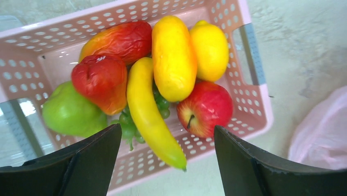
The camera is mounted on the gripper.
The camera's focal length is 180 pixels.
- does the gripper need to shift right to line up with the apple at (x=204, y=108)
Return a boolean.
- True
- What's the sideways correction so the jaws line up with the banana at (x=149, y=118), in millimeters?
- Left by 23 mm.
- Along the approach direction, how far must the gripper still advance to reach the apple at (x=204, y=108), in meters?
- Roughly 0.060 m.
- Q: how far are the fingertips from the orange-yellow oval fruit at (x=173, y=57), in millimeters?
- Roughly 86 mm.
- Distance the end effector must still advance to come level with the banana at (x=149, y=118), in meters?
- Roughly 0.039 m.
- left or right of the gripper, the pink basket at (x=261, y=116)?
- Right.
